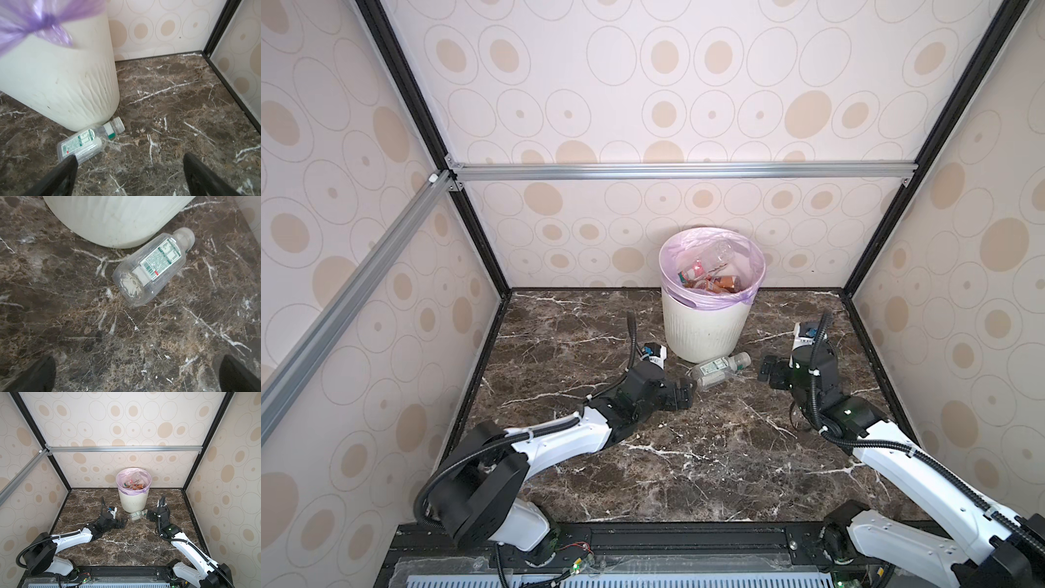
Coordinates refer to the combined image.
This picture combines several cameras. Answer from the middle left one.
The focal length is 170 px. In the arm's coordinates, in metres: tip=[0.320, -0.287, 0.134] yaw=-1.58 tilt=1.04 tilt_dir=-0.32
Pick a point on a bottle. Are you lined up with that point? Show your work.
Bottle: pixel (154, 266)
Going straight down, the gripper lands at: (85, 368)
Error right in the image ≈ 0.054 m
Error up in the image ≈ 0.104 m
Image right, in the arm's axes = (cos(yaw), sin(yaw)) = (cos(-1.58), sin(-1.58)) = (-0.009, -1.000)
Image up, in the arm's axes = (-sin(yaw), cos(yaw)) = (1.000, -0.009)
Move = error right × image right + error up × image up = 0.054 × (-0.009, -1.000) + 0.104 × (1.000, -0.009) = (0.104, -0.055) m
Target = tip + move = (0.320, -0.287) + (0.104, -0.055) = (0.424, -0.342) m
Length of the move = √(0.104² + (-0.055)²) = 0.118 m
Lined up (within 0.02 m)? 0.118 ≥ 0.02, so no
